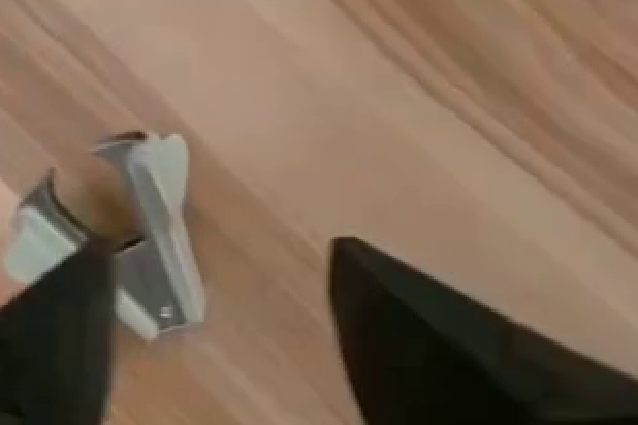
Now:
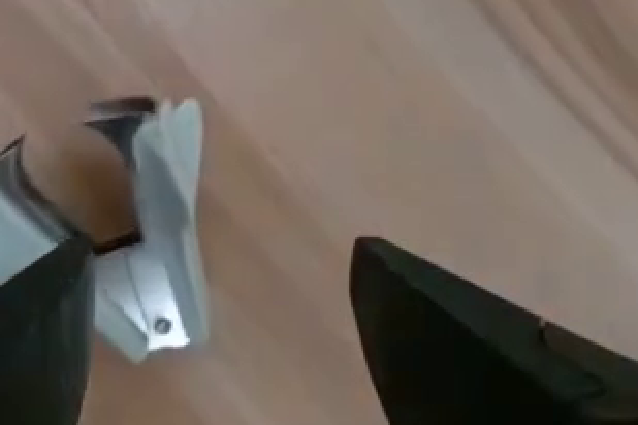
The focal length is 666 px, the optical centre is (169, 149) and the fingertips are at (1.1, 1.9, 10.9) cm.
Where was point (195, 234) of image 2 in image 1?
[184, 233]
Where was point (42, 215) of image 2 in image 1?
[67, 223]
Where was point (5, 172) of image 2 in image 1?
[39, 194]
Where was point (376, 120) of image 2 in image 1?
[315, 138]
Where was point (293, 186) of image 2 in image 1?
[258, 192]
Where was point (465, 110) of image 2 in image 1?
[380, 124]
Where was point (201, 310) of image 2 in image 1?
[195, 296]
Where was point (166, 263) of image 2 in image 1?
[163, 257]
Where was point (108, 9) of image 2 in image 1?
[113, 76]
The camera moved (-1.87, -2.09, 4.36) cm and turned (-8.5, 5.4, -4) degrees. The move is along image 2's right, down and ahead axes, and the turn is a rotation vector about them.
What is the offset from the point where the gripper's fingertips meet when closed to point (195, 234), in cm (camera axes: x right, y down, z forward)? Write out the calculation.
In image 1: (184, 233)
Lens distortion: small
With the camera's turn undone = (184, 233) rotated by (8.5, -5.4, 4) degrees = (119, 132)
Parallax in y = 132 - 234 = -102 px
Pixels from centre = 132 - 149 = -17 px
Depth = (focal length * move down - pixels from centre * move ahead) / parallax = (666 * (-2.09) - (-17) * 4.36) / (-102) = (-1391.94 - (-74.12)) / (-102) = -1317.82 / (-102) = 12.9 cm
Right of the camera = (x - centre x) * depth / focal length = (195 - 169) * 12.9 / 666 = 0.5 cm
Down from the camera = (y - centre y) * depth / focal length = (234 - 149) * 12.9 / 666 = 1.6 cm
From the fingertips = (right, down, depth) - fingertips = (0.5, 1.6, 12.9) - (1.1, 1.9, 10.9) = (-0.6, -0.3, 2.0) cm
Between the fingers? no
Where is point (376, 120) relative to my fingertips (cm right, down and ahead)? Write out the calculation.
In image 1: (315, 138)
Lens distortion: small
With the camera's turn undone = (315, 138) rotated by (8.5, -5.4, 4) degrees = (256, 47)
Parallax in x = 256 - 376 = -120 px
Pixels from centre = 256 - 169 = 87 px
Depth = (focal length * move right - pixels from centre * move ahead) / parallax = (666 * (-1.87) - 87 * 4.36) / (-120) = (-1245.42 - 379.32) / (-120) = -1624.74 / (-120) = 13.5 cm
Right of the camera = (x - centre x) * depth / focal length = (376 - 169) * 13.5 / 666 = 4.2 cm
Down from the camera = (y - centre y) * depth / focal length = (120 - 149) * 13.5 / 666 = -0.6 cm
From the fingertips = (right, down, depth) - fingertips = (4.2, -0.6, 13.5) - (1.1, 1.9, 10.9) = (3.1, -2.5, 2.6) cm
Between the fingers? no
